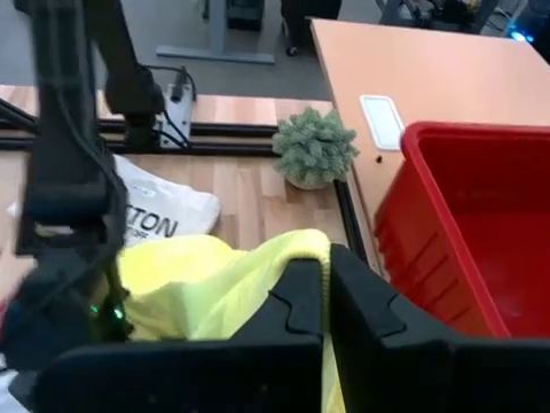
What depth does the camera see the point at 225,154 at? (in cm) Just the number.
72.7
From where the camera is, is the point at 425,98 the more distant one compared to the point at 105,55?
Yes
depth of the point at 269,40 relative to the point at 233,223, how much more
(in cm) Just the number.
182.3
